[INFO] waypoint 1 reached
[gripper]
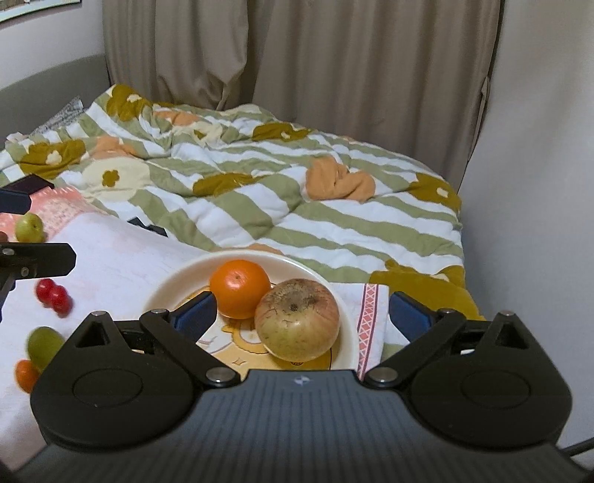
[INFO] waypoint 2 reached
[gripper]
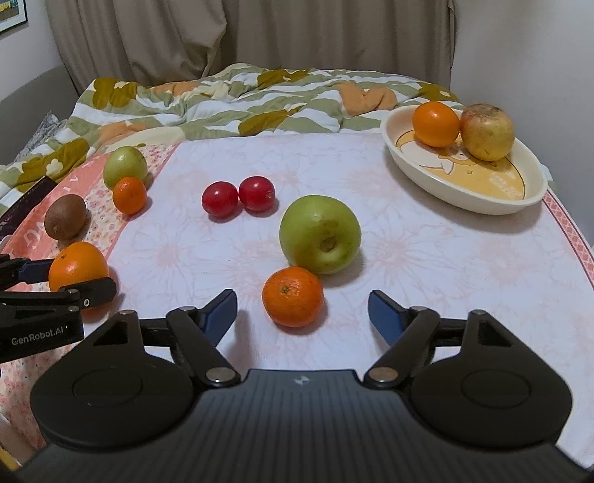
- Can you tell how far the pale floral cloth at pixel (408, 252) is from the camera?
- 19.6 cm.
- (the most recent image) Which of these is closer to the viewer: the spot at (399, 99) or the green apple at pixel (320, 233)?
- The green apple at pixel (320, 233).
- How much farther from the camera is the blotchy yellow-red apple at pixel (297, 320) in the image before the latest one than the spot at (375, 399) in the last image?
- 15.2 cm.
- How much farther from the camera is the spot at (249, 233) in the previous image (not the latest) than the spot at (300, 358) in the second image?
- 47.5 cm.
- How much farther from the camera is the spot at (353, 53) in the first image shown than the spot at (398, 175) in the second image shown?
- 77.3 cm.
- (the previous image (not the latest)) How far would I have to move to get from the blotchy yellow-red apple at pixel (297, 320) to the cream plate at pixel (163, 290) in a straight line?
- 13.7 cm.
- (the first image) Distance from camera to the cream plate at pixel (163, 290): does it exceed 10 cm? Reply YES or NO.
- YES.
